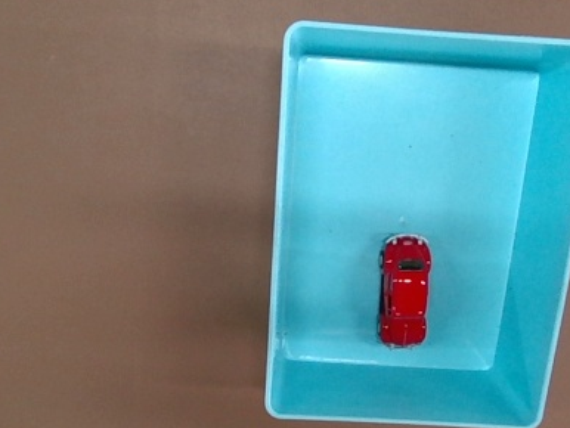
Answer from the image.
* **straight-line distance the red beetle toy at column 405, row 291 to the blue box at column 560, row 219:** 14.5 cm
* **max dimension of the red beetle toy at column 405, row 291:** 10.8 cm
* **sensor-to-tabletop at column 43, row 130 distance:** 53.4 cm
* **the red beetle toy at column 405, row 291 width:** 4.3 cm
